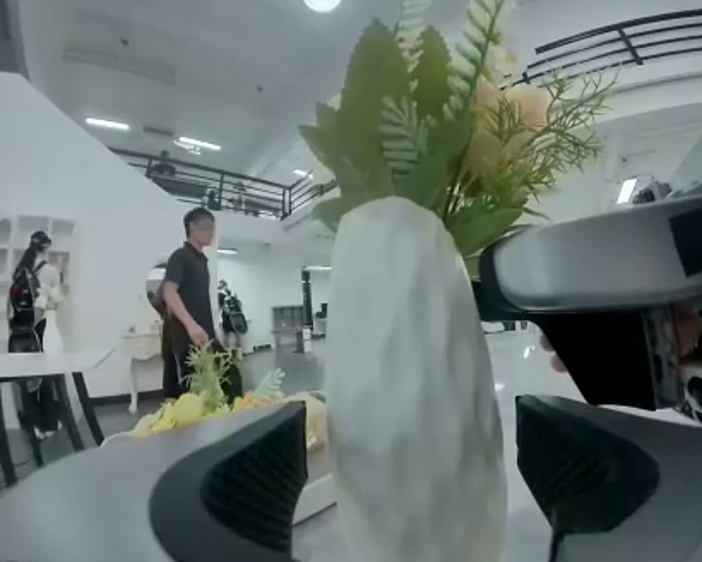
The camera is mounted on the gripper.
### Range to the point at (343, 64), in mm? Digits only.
4047

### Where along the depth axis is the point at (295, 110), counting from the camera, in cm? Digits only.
521.7

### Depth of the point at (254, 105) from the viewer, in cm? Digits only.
505.3

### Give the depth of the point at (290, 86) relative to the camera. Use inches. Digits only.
181.3

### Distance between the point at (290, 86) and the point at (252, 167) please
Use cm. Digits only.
300.5

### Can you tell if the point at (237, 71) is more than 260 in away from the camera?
Nope

